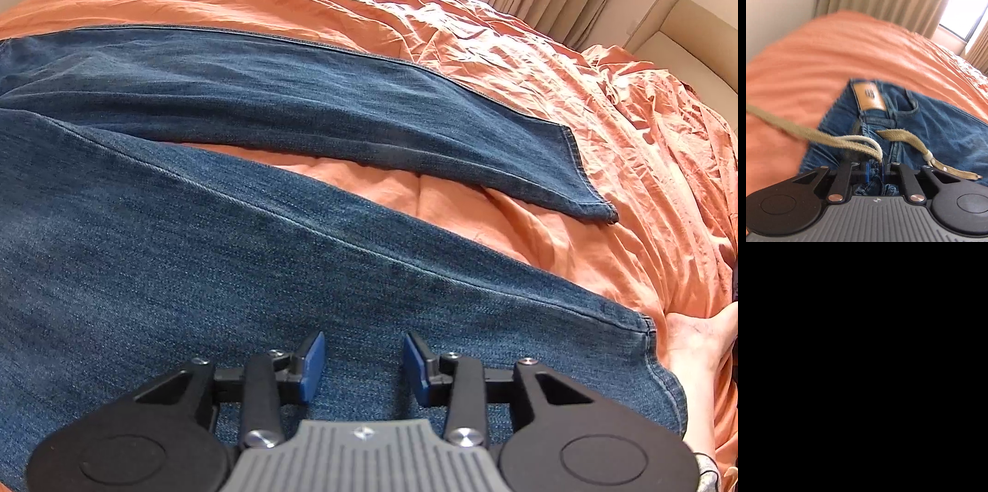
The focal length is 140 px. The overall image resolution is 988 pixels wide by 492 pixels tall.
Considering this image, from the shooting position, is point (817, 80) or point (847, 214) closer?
point (847, 214)

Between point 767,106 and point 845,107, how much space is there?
0.466 feet

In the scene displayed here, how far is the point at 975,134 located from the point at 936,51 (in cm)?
57.7

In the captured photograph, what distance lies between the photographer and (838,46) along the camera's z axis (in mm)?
366

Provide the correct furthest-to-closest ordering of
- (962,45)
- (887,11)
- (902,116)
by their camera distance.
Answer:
(962,45)
(887,11)
(902,116)

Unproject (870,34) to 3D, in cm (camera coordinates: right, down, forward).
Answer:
(0.9, -37.7, 51.6)

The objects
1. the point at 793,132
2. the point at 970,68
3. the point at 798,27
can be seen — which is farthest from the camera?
the point at 798,27

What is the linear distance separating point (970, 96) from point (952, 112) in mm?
278

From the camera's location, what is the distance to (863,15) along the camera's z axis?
785 mm

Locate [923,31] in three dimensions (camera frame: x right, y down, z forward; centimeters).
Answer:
(62.2, -103.2, 124.6)

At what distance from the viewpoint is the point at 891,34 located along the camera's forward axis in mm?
595

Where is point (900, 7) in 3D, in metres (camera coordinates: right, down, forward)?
(0.331, -1.226, 1.078)

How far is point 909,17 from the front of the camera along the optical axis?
3.867 feet

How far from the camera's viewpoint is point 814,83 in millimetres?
252

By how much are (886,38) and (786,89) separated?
49.0 cm

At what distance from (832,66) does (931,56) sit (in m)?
0.55

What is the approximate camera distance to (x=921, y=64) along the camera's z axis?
0.46 metres

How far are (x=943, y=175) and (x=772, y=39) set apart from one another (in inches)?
44.67

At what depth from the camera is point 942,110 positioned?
327 millimetres

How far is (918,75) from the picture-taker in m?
0.39

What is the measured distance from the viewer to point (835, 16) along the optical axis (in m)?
0.64

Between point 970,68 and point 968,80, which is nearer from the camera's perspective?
point 968,80

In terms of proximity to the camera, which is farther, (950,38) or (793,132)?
(950,38)
